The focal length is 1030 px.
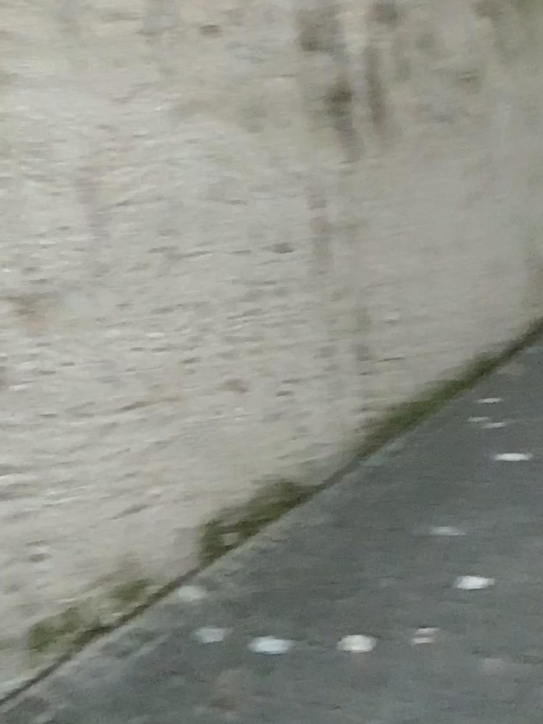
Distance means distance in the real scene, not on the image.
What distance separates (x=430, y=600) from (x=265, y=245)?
145 cm

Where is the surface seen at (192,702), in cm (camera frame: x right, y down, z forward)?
(-21, 88, 273)

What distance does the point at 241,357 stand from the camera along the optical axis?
3756 millimetres

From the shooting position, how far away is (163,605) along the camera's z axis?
10.8ft

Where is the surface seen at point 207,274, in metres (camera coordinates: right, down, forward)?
(-0.23, -0.31, 3.61)

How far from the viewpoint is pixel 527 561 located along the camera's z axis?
3.52m

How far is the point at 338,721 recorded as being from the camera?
2.62m

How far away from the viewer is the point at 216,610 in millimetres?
3256

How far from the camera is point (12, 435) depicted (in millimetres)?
2784

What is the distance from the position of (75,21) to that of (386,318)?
88.5 inches

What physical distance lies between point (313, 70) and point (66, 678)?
2.67 metres

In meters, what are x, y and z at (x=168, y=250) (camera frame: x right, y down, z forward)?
(-0.35, -0.37, 3.43)

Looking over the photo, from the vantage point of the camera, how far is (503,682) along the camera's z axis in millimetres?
2769

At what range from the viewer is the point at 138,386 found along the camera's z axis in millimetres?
3257

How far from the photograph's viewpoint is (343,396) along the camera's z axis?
4.43 m
